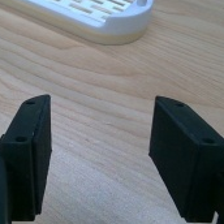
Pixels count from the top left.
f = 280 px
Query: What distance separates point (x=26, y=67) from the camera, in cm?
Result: 19.4 centimetres.
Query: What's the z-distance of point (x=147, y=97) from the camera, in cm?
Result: 18.9 centimetres.
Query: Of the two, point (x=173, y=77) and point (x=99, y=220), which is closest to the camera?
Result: Point (x=99, y=220).
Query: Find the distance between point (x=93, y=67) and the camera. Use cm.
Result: 20.2 centimetres.
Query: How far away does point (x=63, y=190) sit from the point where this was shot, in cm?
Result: 13.9 centimetres.
